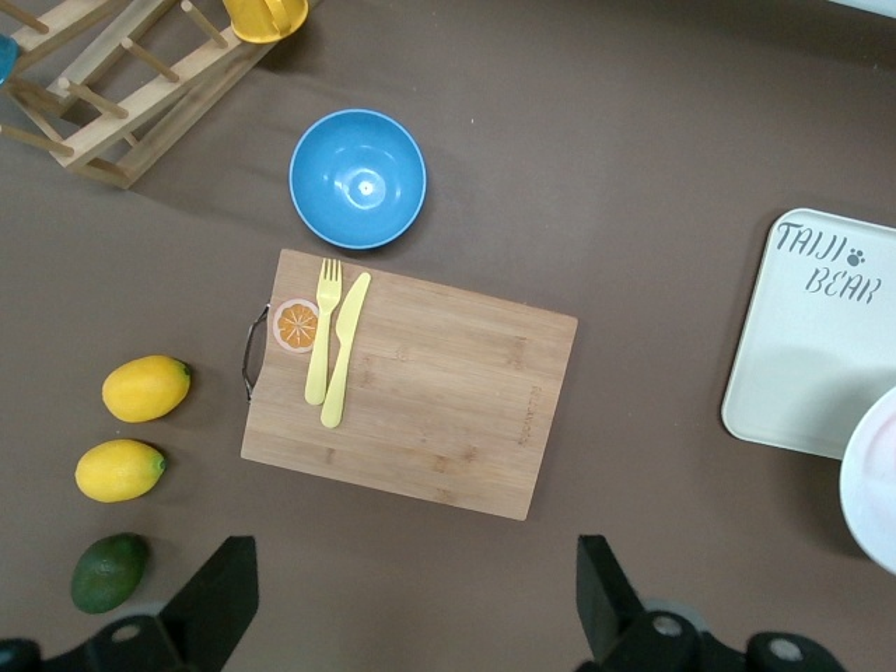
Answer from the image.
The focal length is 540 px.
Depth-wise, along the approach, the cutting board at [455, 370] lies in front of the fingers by 430 millimeters.
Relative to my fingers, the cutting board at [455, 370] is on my right.
